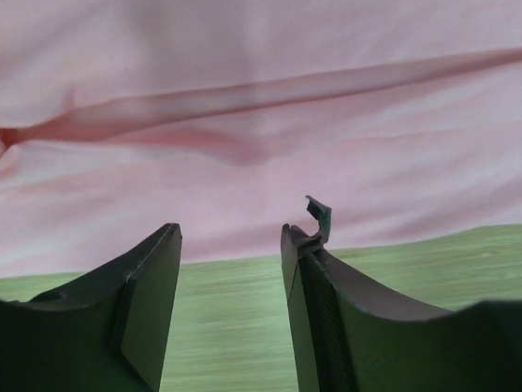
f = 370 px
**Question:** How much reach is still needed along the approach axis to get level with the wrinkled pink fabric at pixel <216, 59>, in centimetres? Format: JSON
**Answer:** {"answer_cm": 6.9}

